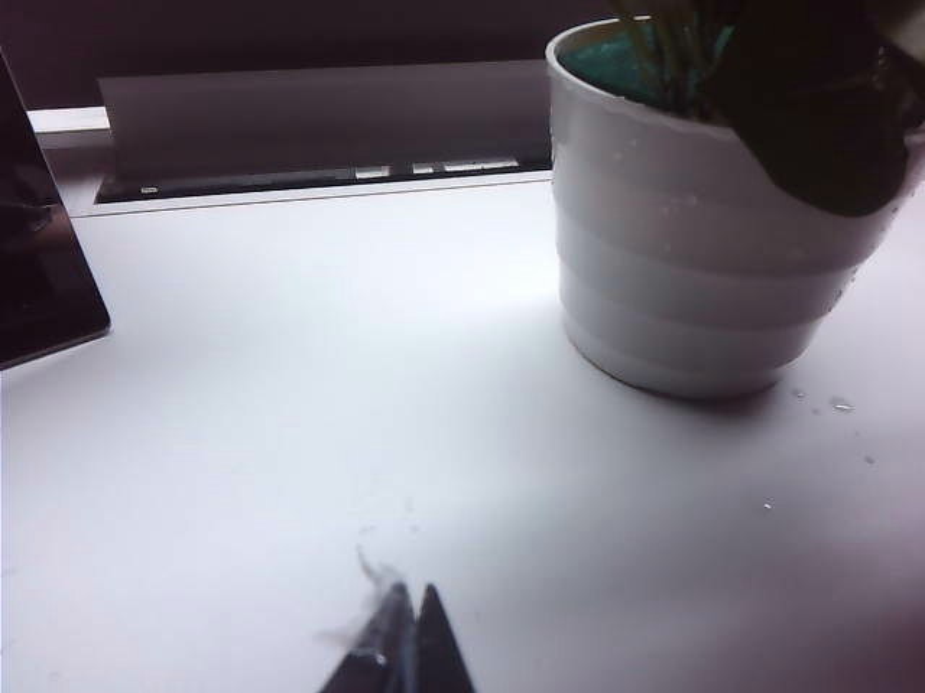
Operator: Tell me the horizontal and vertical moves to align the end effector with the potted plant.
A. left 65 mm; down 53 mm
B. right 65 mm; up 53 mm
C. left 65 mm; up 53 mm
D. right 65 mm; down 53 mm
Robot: B
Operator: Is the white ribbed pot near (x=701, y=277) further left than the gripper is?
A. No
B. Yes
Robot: A
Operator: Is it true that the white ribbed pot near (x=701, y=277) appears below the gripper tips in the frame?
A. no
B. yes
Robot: A
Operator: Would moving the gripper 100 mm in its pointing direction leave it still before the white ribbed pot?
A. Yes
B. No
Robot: A
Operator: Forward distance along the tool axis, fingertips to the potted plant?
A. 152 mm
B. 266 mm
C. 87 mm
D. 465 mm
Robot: C
